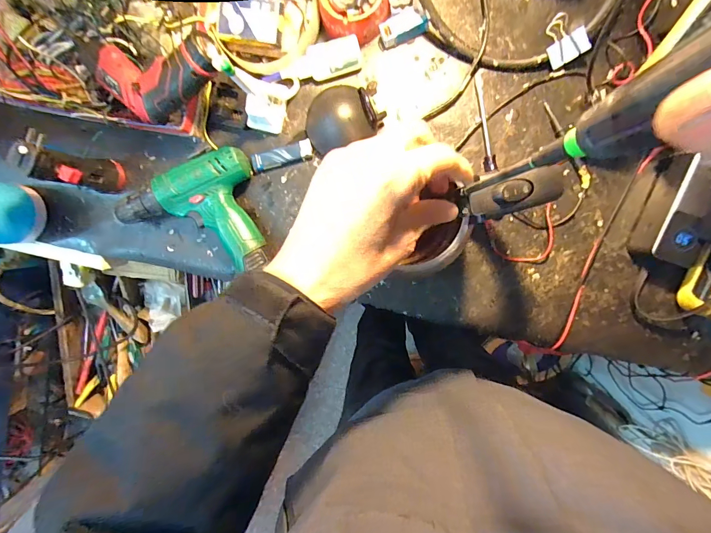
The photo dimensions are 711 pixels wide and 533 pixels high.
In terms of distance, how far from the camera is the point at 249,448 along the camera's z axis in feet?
0.638

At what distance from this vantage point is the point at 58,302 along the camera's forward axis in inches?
25.56

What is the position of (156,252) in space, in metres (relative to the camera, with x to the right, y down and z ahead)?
(-0.284, -0.020, 0.518)

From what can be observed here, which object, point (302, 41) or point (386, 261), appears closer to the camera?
point (386, 261)

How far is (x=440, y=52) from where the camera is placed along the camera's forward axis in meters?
0.466

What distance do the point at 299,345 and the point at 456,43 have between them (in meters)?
0.429

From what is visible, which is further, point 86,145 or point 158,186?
point 86,145

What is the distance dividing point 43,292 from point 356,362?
0.634m

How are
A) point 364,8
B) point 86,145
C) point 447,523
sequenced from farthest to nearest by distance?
point 86,145
point 364,8
point 447,523

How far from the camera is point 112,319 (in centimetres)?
69.6

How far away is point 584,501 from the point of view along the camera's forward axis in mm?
219

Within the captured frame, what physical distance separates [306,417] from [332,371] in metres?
0.182

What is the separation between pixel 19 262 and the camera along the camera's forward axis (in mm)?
571

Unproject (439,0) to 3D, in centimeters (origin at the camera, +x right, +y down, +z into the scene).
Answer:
(10.6, -33.8, 46.2)

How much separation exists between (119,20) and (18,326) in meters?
0.545

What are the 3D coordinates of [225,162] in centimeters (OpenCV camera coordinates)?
(-16.3, -13.0, 45.4)

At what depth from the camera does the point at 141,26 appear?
0.434m

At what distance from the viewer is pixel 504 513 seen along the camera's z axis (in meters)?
0.221

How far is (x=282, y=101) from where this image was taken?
474 mm

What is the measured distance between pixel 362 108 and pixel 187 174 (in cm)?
23.4

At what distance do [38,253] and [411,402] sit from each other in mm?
562

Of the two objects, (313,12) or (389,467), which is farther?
(313,12)

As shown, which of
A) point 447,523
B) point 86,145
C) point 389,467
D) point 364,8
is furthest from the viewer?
point 86,145
